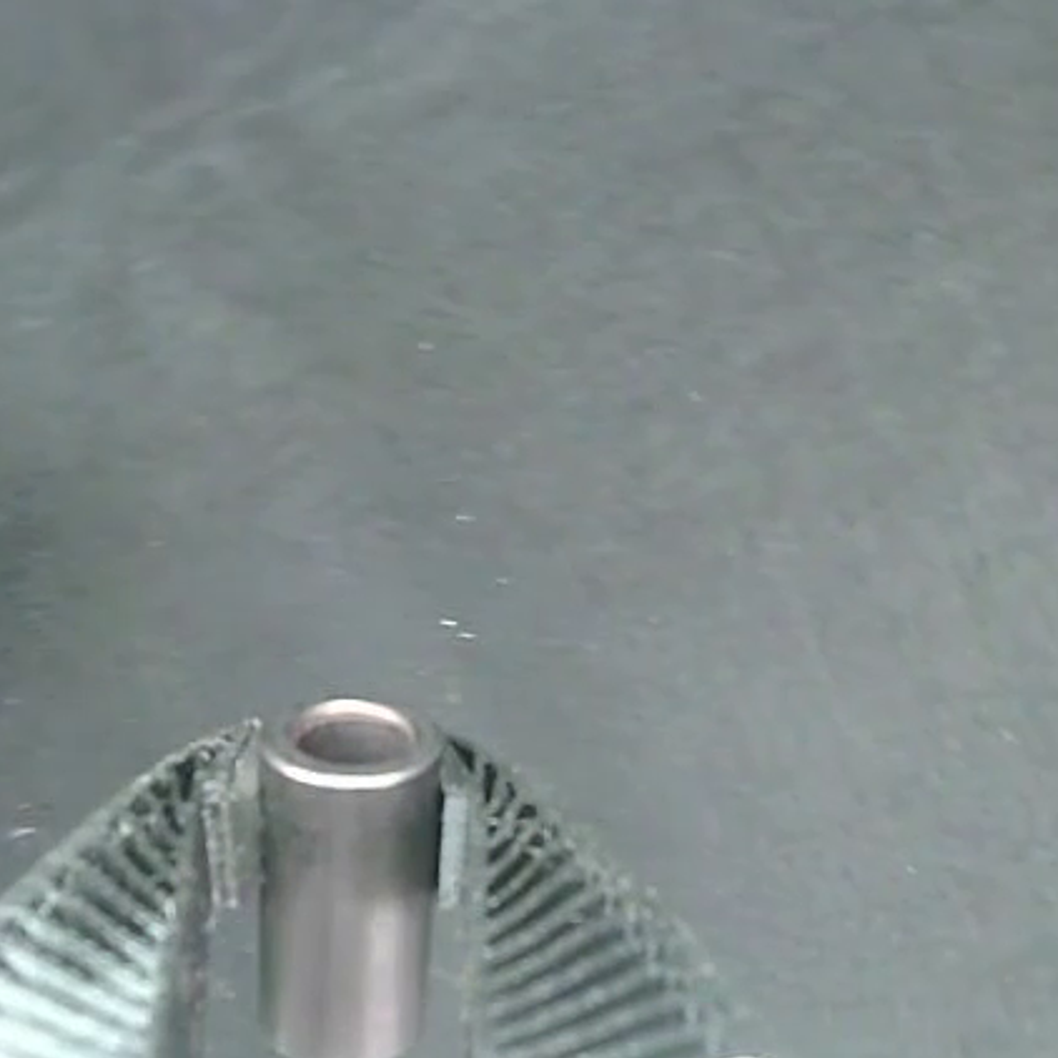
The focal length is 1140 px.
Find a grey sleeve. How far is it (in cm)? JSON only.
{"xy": [347, 906], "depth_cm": 12.0}
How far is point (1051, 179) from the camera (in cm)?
19.6
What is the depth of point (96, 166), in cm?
20.3
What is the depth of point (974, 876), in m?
0.217
